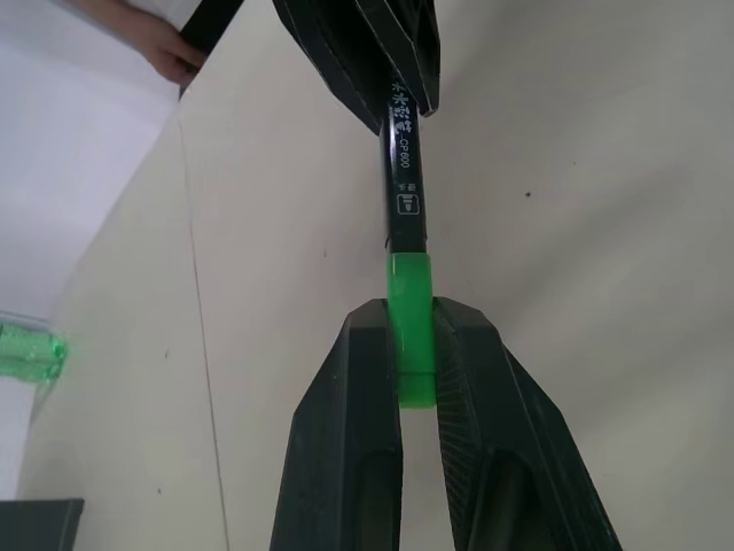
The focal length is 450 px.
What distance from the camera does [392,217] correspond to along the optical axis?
105 mm

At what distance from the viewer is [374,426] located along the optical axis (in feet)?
0.200

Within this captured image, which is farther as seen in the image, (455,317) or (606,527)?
(455,317)

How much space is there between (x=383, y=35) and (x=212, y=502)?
0.917 feet

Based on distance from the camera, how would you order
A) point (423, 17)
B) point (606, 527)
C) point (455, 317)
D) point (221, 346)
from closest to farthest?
point (606, 527)
point (455, 317)
point (423, 17)
point (221, 346)

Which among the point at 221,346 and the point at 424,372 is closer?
the point at 424,372

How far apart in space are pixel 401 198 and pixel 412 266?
1.9 centimetres

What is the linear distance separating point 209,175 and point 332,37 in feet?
1.201

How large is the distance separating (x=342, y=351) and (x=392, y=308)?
0.022 metres

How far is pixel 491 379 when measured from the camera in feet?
0.221

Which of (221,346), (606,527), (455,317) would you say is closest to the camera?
(606,527)

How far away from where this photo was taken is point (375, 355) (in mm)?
72

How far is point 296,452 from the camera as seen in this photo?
6.2 cm

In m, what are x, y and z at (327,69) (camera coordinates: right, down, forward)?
(-0.010, -0.052, 0.113)

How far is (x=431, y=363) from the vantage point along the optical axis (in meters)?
0.089

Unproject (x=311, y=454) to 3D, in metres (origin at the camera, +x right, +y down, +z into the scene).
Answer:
(-0.007, 0.024, 0.061)

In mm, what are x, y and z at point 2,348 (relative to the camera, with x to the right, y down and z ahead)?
(-425, 83, 520)

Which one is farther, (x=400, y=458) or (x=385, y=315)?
(x=385, y=315)

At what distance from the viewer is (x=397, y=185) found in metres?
0.108

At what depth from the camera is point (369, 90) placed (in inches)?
4.55

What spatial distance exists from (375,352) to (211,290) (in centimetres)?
31.5

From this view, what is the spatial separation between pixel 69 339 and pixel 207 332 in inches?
15.99

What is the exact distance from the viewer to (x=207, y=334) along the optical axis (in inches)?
13.53
